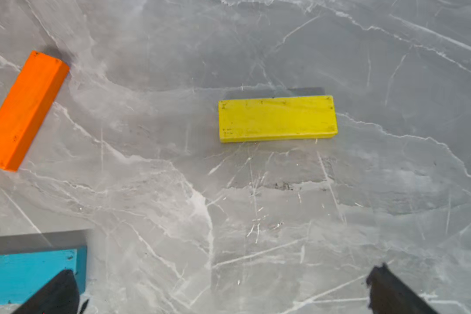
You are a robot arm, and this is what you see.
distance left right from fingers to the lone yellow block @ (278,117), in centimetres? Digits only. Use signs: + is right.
+3.9
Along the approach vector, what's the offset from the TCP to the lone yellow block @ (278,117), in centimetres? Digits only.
14.1
